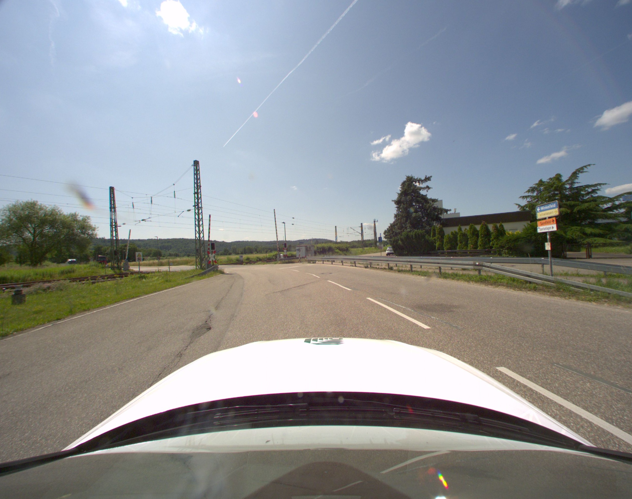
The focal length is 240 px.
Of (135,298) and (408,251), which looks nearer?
(135,298)

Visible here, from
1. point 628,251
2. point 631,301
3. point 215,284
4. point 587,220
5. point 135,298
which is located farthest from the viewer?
point 587,220

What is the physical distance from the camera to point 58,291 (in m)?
14.0

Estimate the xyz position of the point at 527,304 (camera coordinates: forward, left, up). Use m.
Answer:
(5.99, -5.24, -1.41)

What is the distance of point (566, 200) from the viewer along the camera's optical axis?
1240 inches

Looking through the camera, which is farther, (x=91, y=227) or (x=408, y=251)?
(x=91, y=227)

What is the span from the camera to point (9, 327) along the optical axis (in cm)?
556

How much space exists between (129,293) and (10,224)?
1934 inches

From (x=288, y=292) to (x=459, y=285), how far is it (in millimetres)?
6358

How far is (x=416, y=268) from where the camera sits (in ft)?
49.8

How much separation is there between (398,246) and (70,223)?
58054 millimetres

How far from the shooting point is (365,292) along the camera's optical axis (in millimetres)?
8052

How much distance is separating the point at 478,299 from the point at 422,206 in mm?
24362

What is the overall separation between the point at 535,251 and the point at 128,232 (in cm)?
4381

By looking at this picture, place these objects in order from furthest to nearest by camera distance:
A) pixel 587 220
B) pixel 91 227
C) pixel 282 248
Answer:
pixel 91 227, pixel 587 220, pixel 282 248

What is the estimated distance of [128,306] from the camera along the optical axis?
7644mm

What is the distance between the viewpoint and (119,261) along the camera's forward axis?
31.6m

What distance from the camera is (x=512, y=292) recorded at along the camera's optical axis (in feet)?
24.3

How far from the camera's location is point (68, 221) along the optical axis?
44074mm

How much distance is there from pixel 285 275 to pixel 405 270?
7346 millimetres

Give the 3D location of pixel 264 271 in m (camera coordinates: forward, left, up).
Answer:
(19.40, 4.62, -1.92)

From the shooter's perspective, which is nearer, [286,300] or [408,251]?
[286,300]

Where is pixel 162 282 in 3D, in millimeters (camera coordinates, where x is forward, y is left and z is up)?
(14828, 9885, -2098)
